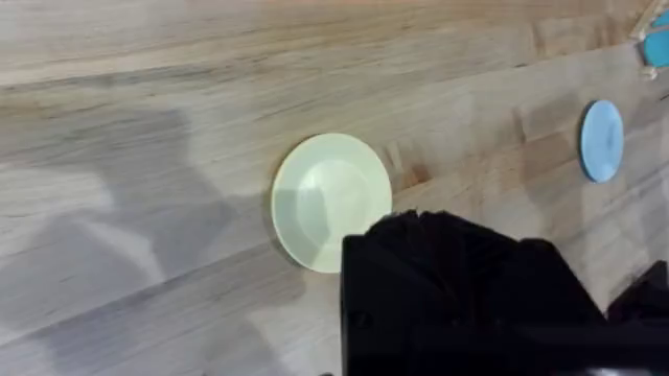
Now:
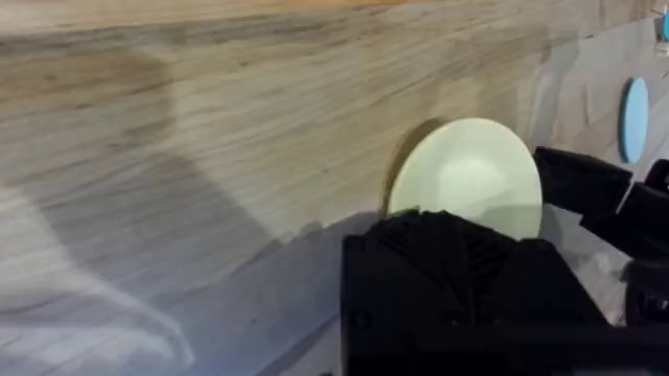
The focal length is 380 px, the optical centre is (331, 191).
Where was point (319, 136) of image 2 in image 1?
[208, 138]
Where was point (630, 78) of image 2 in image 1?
[594, 101]
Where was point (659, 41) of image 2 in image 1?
[644, 65]
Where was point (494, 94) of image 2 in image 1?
[388, 114]
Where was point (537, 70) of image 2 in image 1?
[445, 95]
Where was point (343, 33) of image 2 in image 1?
[230, 74]
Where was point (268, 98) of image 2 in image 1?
[168, 114]
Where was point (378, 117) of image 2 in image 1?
[262, 128]
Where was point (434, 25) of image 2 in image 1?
[317, 65]
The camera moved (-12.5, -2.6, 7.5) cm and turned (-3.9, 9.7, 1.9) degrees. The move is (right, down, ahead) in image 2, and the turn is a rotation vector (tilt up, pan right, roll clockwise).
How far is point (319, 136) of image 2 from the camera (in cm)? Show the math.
Match in image 1: (208, 138)
Lens distortion: small
Without the rotation = (208, 138) rotated by (3.9, -9.7, -1.9) degrees = (128, 112)
Shift in x = 128 - 319 = -191 px
Pixels from centre = 128 - 331 = -203 px
Depth = (focal length * move right - pixels from centre * move ahead) / shift = (380 * (-12.5) - (-203) * 7.5) / (-191) = (-4750 - (-1522.5)) / (-191) = -3227.5 / (-191) = 16.9 cm
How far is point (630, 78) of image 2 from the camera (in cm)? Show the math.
Match in image 1: (594, 101)
Lens distortion: small
Without the rotation = (594, 101) rotated by (3.9, -9.7, -1.9) degrees = (509, 76)
Shift in x = 509 - 630 = -121 px
Pixels from centre = 509 - 331 = 178 px
Depth = (focal length * move right - pixels from centre * move ahead) / shift = (380 * (-12.5) - 178 * 7.5) / (-121) = (-4750 - 1335) / (-121) = -6085 / (-121) = 50.3 cm
